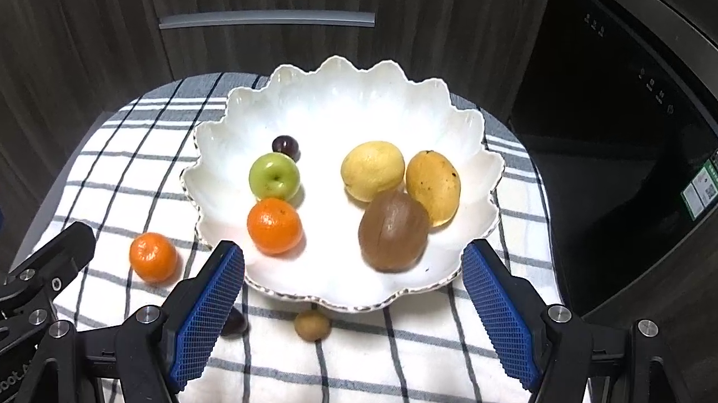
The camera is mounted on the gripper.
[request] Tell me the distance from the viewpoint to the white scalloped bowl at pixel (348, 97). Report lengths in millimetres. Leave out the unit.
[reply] 398
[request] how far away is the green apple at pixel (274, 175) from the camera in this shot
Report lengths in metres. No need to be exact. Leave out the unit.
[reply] 0.30
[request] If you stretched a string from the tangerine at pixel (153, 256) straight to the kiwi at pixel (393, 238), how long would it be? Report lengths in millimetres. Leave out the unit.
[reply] 205
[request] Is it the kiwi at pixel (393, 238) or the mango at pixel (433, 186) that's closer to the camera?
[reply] kiwi
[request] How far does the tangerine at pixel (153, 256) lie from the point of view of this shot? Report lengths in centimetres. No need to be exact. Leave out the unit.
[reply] 25
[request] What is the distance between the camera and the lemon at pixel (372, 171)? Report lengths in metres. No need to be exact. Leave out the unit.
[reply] 0.30
